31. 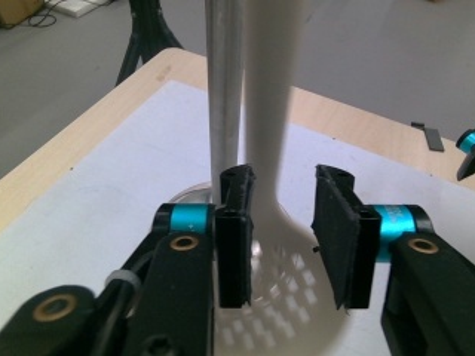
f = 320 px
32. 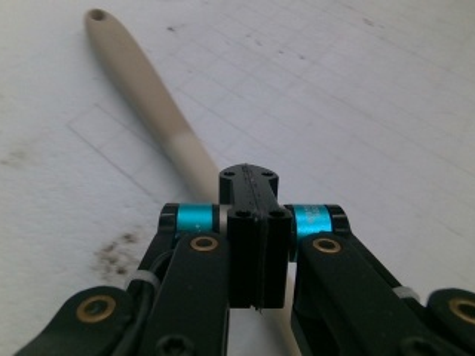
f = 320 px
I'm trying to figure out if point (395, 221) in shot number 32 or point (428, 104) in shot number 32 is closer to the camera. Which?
point (395, 221) in shot number 32

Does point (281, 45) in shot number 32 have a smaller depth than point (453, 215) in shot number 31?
yes

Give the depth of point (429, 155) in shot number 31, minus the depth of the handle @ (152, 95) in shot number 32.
24.3 cm

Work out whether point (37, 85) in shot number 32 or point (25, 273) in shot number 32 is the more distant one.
point (37, 85) in shot number 32

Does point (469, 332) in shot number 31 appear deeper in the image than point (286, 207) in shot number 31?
no

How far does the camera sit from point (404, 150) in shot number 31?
around 41.1 cm

